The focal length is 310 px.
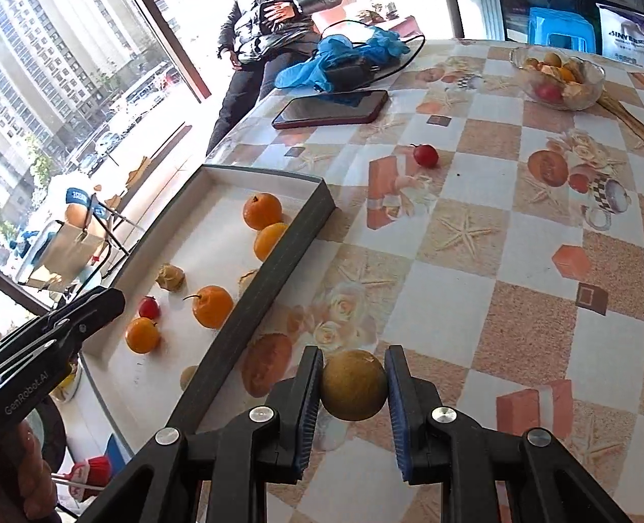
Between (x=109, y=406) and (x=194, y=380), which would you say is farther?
(x=109, y=406)

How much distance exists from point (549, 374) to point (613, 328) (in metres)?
0.060

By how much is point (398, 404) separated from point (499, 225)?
185 mm

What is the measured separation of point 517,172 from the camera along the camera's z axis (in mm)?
233

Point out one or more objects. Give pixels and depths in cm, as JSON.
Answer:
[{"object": "loose small red fruit", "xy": [425, 155], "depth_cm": 26.4}, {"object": "round tan-yellow fruit", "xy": [354, 385], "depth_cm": 10.1}]

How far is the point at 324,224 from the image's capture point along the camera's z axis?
28.3 cm

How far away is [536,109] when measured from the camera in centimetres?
26.9

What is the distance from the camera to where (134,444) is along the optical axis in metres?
0.208

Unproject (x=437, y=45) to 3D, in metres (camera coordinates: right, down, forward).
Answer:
(0.194, -0.390, 0.437)

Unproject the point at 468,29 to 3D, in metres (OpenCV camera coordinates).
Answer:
(0.646, -1.103, 1.051)

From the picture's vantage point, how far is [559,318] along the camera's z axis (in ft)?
0.523

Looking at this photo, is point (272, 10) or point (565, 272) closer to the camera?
point (565, 272)

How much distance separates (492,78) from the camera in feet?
1.080

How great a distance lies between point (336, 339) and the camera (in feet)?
0.709

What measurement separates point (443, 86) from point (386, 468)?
16.74 inches

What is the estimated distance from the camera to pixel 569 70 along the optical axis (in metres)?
0.237

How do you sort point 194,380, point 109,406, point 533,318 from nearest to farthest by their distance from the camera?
point 533,318 < point 194,380 < point 109,406

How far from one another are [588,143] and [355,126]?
272 millimetres
